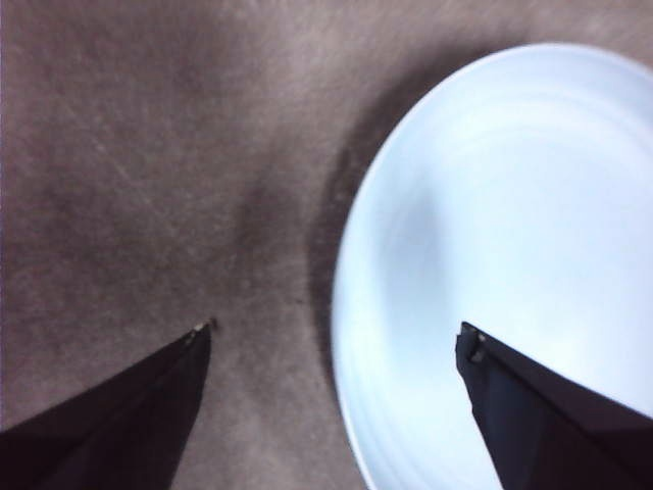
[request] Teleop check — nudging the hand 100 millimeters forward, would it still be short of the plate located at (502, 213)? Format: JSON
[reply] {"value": false}
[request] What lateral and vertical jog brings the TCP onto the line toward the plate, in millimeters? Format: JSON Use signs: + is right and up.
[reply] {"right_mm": 66, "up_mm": 18}
